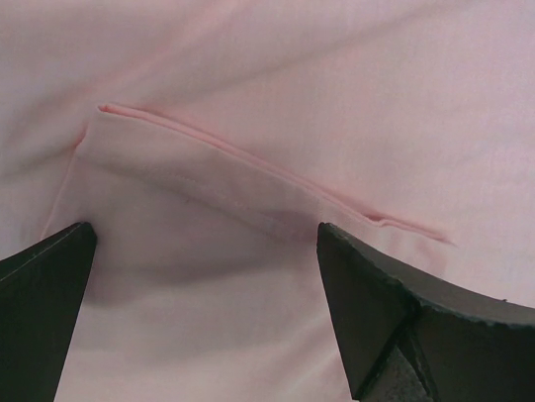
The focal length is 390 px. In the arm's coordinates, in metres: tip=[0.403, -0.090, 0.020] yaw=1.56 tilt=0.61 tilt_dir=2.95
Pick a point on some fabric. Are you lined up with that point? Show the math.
Fabric: pixel (206, 94)
Where the gripper would land if lowered vertically: (201, 218)
Error right in the picture ≈ 0.001 m
Error up in the picture ≈ 0.051 m
Picture right, in the arm's axes = (cos(yaw), sin(yaw)) = (cos(1.56), sin(1.56)) = (0.011, 1.000)
Picture up, in the arm's axes = (-sin(yaw), cos(yaw)) = (-1.000, 0.011)
Move = error right × picture right + error up × picture up = 0.001 × (0.011, 1.000) + 0.051 × (-1.000, 0.011) = (-0.051, 0.002) m
Goal = tip + move = (0.403, -0.090) + (-0.051, 0.002) = (0.352, -0.088) m
Distance to move = √((-0.051)² + 0.002²) = 0.051 m
Lined up (within 0.02 m)? 0.051 ≥ 0.02, so no
